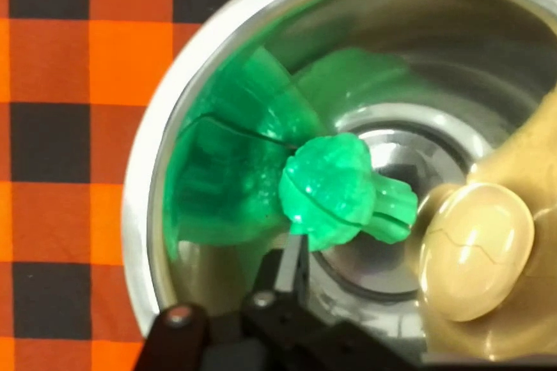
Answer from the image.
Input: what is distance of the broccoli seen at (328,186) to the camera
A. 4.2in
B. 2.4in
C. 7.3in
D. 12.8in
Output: C
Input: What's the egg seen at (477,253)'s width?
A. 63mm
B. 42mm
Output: B
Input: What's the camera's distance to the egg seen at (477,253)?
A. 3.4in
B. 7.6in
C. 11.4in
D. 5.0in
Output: B
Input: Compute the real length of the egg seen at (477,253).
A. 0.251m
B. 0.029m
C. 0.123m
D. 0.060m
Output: D
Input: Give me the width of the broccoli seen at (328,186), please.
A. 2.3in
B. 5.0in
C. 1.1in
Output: A
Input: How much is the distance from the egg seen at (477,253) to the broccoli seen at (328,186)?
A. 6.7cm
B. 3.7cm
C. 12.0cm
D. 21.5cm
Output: A
